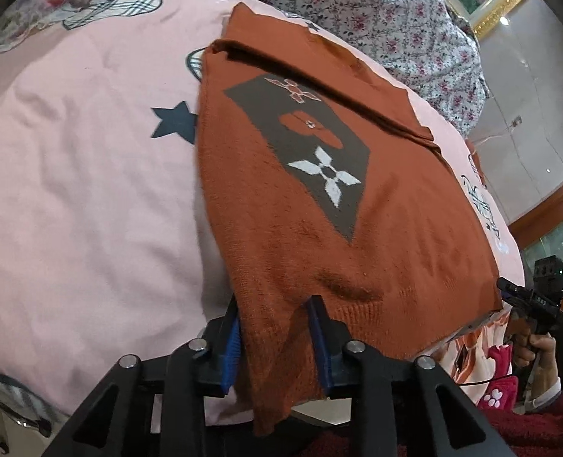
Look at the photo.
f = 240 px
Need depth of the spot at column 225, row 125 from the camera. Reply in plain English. 16.4 centimeters.
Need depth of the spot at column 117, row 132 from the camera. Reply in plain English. 13.0 centimeters.
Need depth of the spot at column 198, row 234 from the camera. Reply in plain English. 13.1 centimeters.
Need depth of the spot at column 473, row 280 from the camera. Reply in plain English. 25.9 centimeters.
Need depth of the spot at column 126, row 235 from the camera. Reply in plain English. 10.9 centimeters.
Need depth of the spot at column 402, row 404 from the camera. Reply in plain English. 5.8 centimeters.
